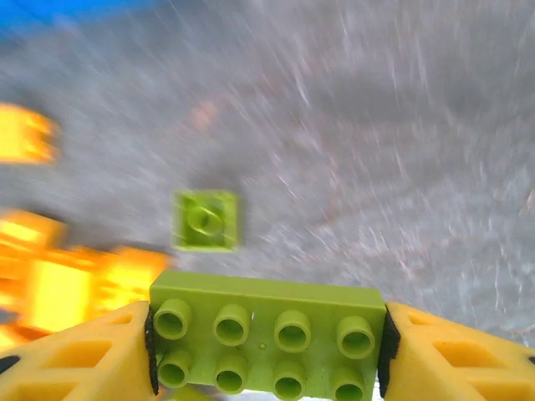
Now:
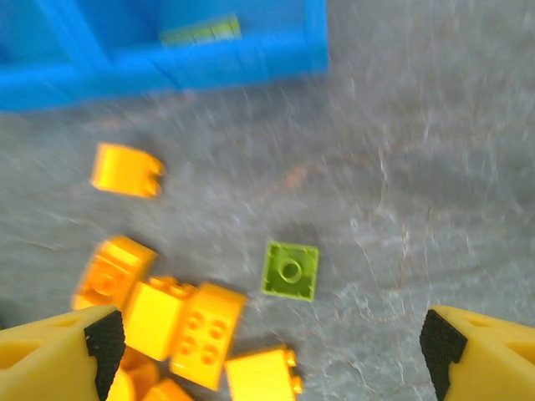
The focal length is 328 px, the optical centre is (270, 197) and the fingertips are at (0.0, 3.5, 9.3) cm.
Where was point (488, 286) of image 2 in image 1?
[422, 206]
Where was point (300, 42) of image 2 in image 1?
out of view
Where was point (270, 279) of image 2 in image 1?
[186, 234]
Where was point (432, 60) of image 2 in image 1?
out of view
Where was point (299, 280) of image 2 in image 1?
[217, 230]
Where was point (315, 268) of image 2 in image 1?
[234, 215]
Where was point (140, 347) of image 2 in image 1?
[49, 326]
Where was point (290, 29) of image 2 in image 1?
out of view
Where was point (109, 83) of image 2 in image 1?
out of view
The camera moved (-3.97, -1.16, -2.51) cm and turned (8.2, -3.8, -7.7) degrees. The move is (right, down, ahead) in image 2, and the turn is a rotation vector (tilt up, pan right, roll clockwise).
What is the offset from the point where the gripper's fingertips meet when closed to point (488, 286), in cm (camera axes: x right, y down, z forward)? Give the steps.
Match in image 1: (422, 206)
Lens distortion: small
With the camera's turn undone = (422, 206) rotated by (-8.2, 3.8, 7.7) degrees = (447, 278)
Parallax in x = 447 - 488 = -41 px
Pixels from centre = 447 - 270 = 177 px
Depth = (focal length × move right - pixels from centre × move ahead) / parallax = (328 × (-3.97) - 177 × (-2.51)) / (-41) = (-1302.16 - (-444.27)) / (-41) = -857.89 / (-41) = 20.9 cm
Right of the camera ≈ 14.1 cm
Down from the camera ≈ 5.7 cm
From the fingertips = (right, down, depth) - fingertips = (14.1, 5.7, 20.9) - (0.0, 3.5, 9.3) = (14.1, 2.2, 11.6) cm
Between the fingers? no
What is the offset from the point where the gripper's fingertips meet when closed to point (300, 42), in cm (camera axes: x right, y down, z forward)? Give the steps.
Match in image 1: out of view, so can't triangulate
Estimated depth ≈ 19.4 cm
Right of the camera = (x - centre x) × depth / focal length = (300 - 270) × 19.4 / 328 = 1.8 cm
Down from the camera = (y - centre y) × depth / focal length = (42 - 197) × 19.4 / 328 = -9.2 cm
From the fingertips = (right, down, depth) - fingertips = (1.8, -9.2, 19.4) - (0.0, 3.5, 9.3) = (1.8, -12.7, 10.1) cm
Between the fingers? no
